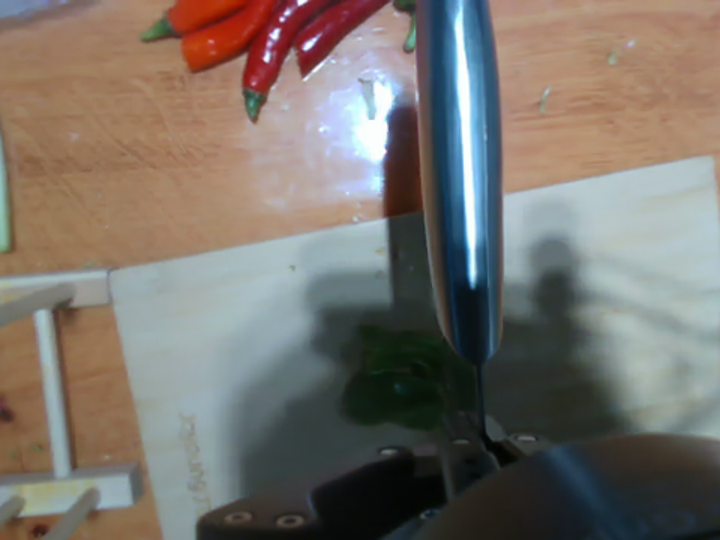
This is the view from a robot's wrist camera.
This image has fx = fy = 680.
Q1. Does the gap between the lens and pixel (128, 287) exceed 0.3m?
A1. Yep.

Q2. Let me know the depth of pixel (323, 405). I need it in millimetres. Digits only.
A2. 378

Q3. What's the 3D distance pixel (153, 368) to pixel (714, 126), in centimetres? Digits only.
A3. 34.0

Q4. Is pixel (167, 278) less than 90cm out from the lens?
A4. Yep.

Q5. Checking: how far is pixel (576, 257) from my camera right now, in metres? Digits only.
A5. 0.374

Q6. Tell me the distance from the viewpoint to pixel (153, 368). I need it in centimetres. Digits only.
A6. 37.4

